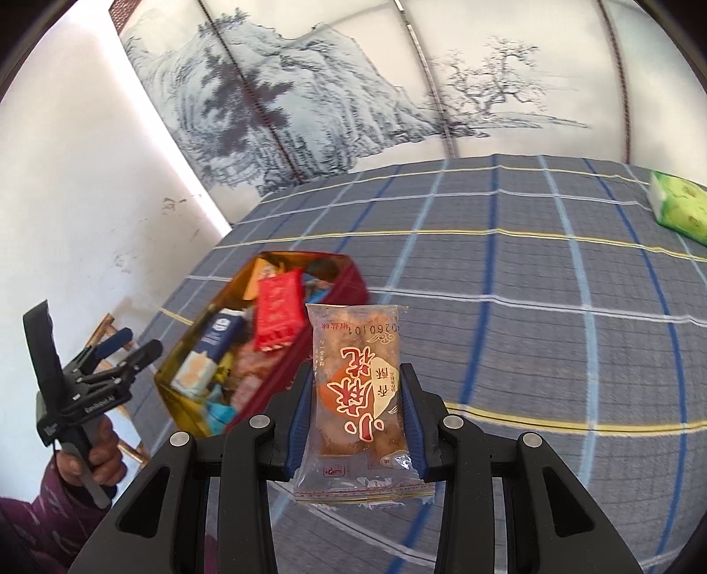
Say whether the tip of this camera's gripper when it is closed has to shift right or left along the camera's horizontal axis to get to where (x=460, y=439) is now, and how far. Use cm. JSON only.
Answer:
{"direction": "right", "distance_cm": 2.9}

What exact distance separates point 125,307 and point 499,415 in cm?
122.6

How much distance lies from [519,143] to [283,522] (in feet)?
2.60

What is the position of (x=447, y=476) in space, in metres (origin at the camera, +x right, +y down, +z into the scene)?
(0.027, 0.051, 0.063)

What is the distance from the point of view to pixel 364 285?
288 millimetres

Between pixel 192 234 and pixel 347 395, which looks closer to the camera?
pixel 347 395

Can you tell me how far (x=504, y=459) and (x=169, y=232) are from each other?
1.28m

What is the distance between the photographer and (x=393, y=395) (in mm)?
105

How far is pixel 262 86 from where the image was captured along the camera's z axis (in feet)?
1.93

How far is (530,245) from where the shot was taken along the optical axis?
25.7 centimetres

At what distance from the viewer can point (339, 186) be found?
596mm

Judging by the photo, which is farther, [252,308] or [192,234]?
[192,234]

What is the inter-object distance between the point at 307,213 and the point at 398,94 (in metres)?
0.40

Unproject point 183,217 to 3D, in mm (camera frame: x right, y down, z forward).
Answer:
(-768, -369, 1010)

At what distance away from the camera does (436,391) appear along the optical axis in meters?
0.20

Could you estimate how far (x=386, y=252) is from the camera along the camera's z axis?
0.34 m

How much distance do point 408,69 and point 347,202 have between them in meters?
0.40

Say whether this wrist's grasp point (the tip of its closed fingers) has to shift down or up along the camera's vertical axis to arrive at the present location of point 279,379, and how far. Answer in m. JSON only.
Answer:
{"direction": "down", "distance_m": 0.028}

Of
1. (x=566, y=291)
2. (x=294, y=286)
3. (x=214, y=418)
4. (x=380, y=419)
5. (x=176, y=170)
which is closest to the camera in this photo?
(x=380, y=419)

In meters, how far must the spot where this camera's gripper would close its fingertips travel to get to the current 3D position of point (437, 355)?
0.11

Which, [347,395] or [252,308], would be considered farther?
[252,308]

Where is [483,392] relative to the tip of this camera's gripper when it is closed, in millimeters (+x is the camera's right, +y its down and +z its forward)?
(95, 33, 49)

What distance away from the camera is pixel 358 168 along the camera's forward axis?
0.74 meters

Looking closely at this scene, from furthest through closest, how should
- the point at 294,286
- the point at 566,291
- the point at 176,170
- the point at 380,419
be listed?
the point at 176,170, the point at 294,286, the point at 566,291, the point at 380,419

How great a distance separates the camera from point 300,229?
1.632ft

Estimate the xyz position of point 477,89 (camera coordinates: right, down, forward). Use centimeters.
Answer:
(28.8, -48.9, 44.5)

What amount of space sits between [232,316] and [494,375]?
0.890 ft
